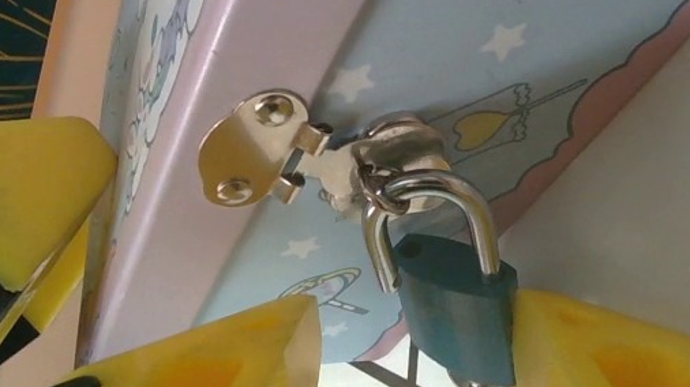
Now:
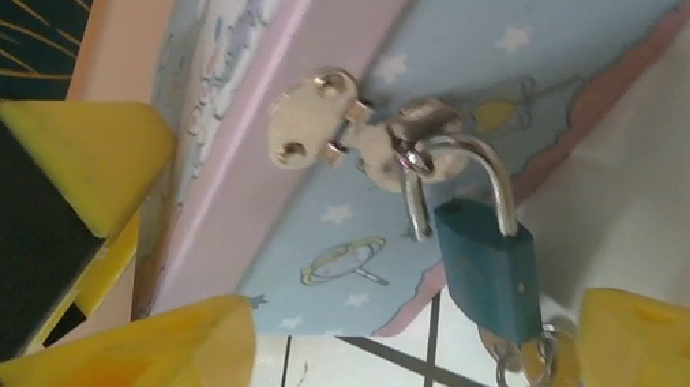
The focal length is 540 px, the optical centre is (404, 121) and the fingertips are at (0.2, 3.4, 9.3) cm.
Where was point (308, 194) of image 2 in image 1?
[262, 231]
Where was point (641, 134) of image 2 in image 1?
[654, 142]
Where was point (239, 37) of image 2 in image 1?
[168, 44]
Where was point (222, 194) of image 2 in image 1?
[154, 238]
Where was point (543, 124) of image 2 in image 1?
[540, 135]
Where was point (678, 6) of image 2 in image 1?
out of view
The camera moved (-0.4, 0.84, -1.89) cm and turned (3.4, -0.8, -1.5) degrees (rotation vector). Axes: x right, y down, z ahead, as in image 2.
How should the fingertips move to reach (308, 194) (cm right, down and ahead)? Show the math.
Same point in image 1: (262, 231)
Lens distortion: small
Corrected for the turn = (262, 231) rotated by (-3.4, 0.8, 1.5) degrees = (265, 261)
Parallax in y = 261 - 194 = 67 px
Pixels from centre = 261 - 121 = 140 px
Depth = (focal length * move down - pixels from centre * move ahead) / parallax = (540 * 0.84 - 140 * (-1.89)) / 67 = (453.6 - (-264.6)) / 67 = 718.2 / 67 = 10.7 cm
Right of the camera = (x - centre x) * depth / focal length = (308 - 404) * 10.7 / 540 = -1.9 cm
Down from the camera = (y - centre y) * depth / focal length = (194 - 121) * 10.7 / 540 = 1.4 cm
Offset = (right, down, depth) - fingertips = (-1.9, 1.4, 10.7) - (0.2, 3.4, 9.3) = (-2.1, -2.0, 1.4) cm
Between the fingers? no
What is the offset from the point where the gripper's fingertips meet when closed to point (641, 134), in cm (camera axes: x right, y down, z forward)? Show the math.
Same point in image 1: (654, 142)
Lens distortion: small
Corrected for the turn = (654, 142) rotated by (-3.4, 0.8, 1.5) degrees = (663, 181)
Parallax in y = 181 - 134 = 47 px
Pixels from centre = 181 - 121 = 60 px
Depth = (focal length * move down - pixels from centre * move ahead) / parallax = (540 * 0.84 - 60 * (-1.89)) / 47 = (453.6 - (-113.4)) / 47 = 567 / 47 = 12.1 cm
Right of the camera = (x - centre x) * depth / focal length = (641 - 404) * 12.1 / 540 = 5.3 cm
Down from the camera = (y - centre y) * depth / focal length = (134 - 121) * 12.1 / 540 = 0.3 cm
Offset = (right, down, depth) - fingertips = (5.3, 0.3, 12.1) - (0.2, 3.4, 9.3) = (5.1, -3.1, 2.8) cm
Between the fingers? no
